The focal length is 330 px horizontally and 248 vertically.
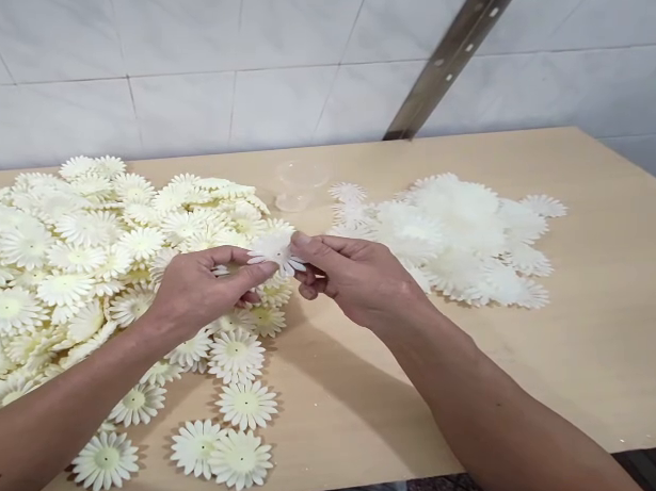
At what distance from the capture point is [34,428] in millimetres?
165

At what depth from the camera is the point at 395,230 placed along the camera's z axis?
0.44m

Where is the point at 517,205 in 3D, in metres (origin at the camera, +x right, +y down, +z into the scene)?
(0.250, -0.071, 0.627)

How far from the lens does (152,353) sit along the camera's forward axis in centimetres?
22.8

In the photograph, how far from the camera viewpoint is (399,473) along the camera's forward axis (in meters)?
0.31

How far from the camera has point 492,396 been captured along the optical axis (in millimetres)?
298

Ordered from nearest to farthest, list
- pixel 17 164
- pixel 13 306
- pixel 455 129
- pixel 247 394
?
pixel 13 306, pixel 247 394, pixel 17 164, pixel 455 129

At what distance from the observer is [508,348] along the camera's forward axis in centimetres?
44.0

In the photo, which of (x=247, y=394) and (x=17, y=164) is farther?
(x=17, y=164)

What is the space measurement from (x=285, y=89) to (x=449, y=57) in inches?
9.21

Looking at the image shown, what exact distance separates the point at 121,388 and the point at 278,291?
21.8 centimetres

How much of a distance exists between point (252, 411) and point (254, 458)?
4.9 centimetres

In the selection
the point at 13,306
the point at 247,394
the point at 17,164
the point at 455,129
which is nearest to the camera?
the point at 13,306

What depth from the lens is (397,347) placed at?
1.023ft

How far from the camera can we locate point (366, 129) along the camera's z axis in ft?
2.27

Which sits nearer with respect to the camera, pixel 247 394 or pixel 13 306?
pixel 13 306

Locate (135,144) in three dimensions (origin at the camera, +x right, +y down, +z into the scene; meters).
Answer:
(-0.311, -0.232, 0.514)

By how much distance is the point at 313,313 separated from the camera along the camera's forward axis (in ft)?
1.31

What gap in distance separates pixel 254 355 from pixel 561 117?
81.2 centimetres

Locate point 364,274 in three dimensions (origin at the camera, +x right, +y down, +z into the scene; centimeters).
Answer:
(2.6, 3.1, 29.0)

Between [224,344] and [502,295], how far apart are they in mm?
339

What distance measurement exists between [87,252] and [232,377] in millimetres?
228
